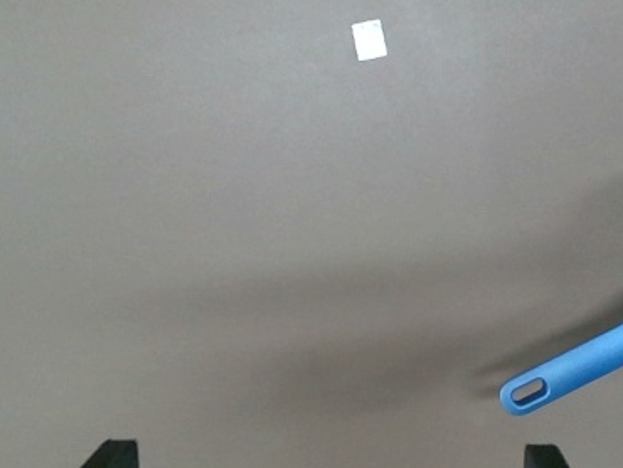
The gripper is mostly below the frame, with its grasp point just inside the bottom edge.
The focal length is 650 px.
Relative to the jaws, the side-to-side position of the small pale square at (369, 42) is 0.6 cm right.
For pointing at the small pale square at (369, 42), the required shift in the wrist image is up.
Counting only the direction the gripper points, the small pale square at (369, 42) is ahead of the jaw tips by 40.2 cm.
